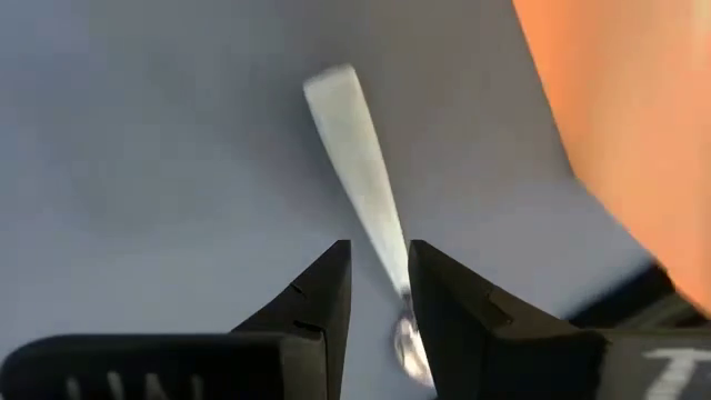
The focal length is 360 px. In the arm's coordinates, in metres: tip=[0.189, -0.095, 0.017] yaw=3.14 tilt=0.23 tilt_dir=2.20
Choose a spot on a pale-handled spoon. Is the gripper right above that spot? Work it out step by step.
Pale-handled spoon: pixel (358, 167)
Going straight down, the gripper lands at: (374, 222)
Offset right in the picture ≈ -0.006 m
Offset up in the picture ≈ 0.021 m
Picture right, in the arm's axes = (cos(yaw), sin(yaw)) = (cos(3.14), sin(3.14)) = (-1.000, 0.002)
Picture up, in the arm's axes = (-sin(yaw), cos(yaw)) = (-0.002, -1.000)
Move = offset right · picture right + offset up · picture up = -0.006 · (-1.000, 0.002) + 0.021 · (-0.002, -1.000) = (0.006, -0.021) m
New position = tip + move = (0.189, -0.095) + (0.006, -0.021) = (0.195, -0.116) m
Distance to move = √(0.006² + (-0.021)²) = 0.022 m
Lined up (within 0.02 m)? 0.022 ≥ 0.02, so no
